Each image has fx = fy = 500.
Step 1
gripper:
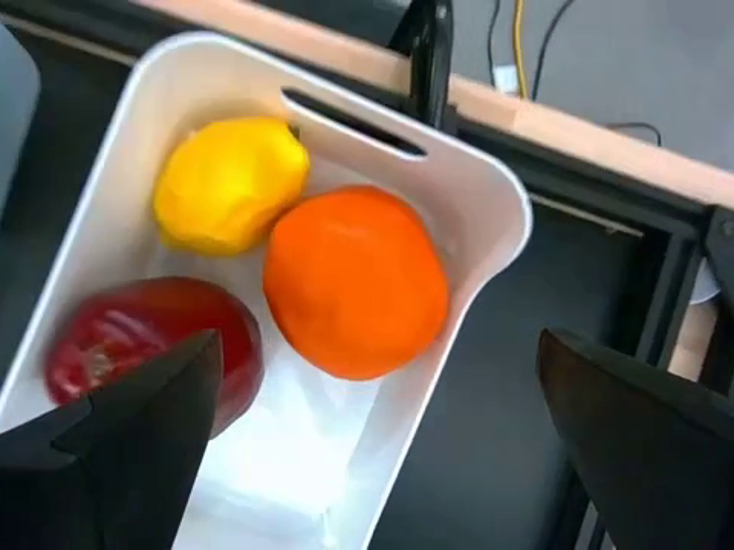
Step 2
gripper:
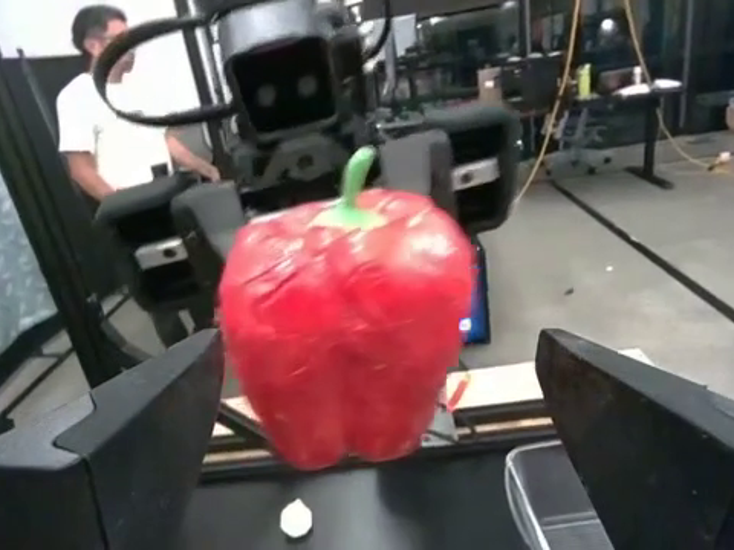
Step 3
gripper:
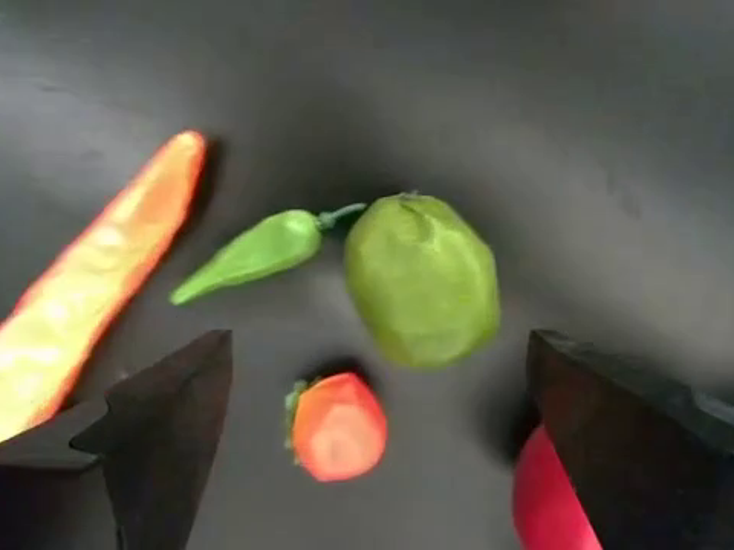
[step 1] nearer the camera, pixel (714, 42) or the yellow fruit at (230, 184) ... yellow fruit at (230, 184)
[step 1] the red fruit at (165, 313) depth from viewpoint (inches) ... 6.3
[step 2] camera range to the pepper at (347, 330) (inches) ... 4.3
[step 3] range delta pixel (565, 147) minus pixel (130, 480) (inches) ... 4.1
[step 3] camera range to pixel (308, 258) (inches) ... 6.9
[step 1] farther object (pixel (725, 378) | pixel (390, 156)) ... pixel (725, 378)
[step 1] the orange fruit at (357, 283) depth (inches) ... 7.0
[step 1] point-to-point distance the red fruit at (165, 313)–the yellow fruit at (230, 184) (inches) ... 2.1
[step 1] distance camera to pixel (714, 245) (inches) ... 9.8
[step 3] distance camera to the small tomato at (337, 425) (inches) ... 6.3
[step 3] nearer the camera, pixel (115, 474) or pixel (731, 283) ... pixel (115, 474)
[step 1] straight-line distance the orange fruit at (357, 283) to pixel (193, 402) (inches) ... 3.8
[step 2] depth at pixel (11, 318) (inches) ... 112.4
